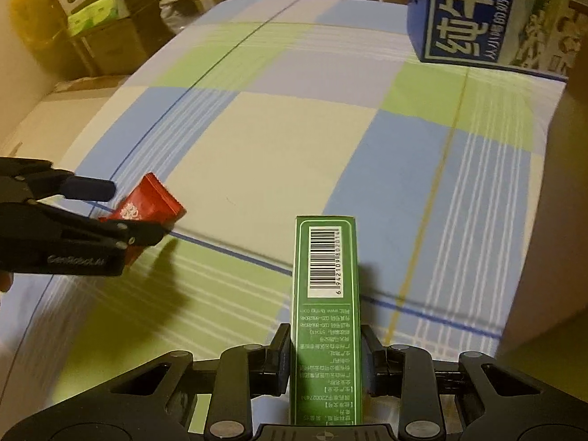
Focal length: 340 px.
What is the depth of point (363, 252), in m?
0.223
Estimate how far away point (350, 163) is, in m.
0.260
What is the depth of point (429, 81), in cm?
30.4
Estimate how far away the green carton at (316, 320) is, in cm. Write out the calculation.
Real span: about 2.8 cm
Opposite edges: (290, 320), (360, 320)
Span in pixels = 360 - 290 = 70 px
Depth = focal length * real span / span in pixels = 340 * 2.8 / 70 = 13.6 cm
